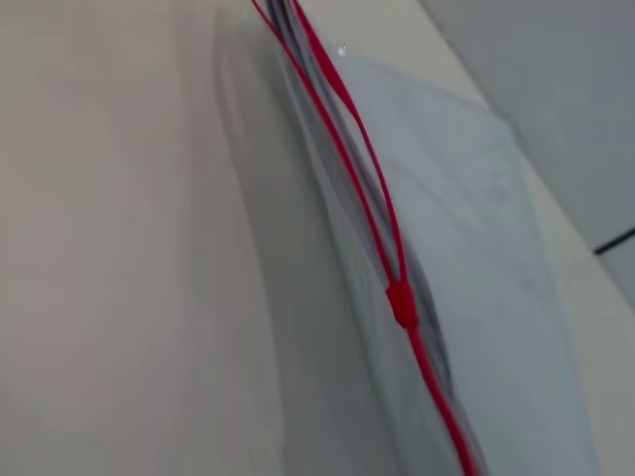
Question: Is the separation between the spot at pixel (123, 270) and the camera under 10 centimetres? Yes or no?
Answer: No

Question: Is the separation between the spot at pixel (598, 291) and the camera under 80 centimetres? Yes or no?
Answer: Yes

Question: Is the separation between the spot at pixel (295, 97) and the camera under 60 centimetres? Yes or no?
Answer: Yes

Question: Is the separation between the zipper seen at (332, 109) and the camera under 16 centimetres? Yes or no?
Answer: No

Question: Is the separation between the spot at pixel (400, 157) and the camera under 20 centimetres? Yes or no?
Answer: No

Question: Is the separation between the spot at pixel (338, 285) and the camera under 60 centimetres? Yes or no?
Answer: Yes

